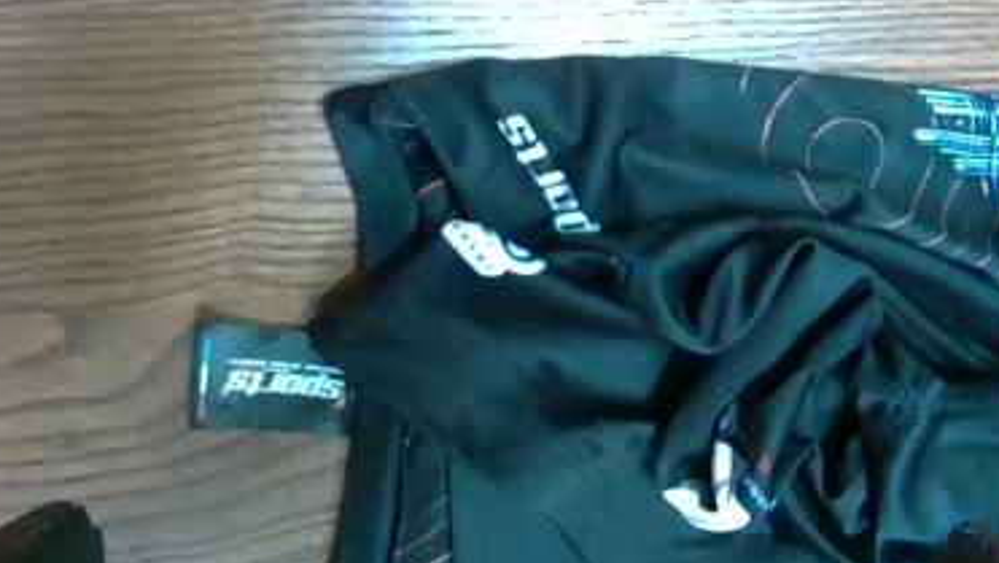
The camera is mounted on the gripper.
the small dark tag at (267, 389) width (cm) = 2.9
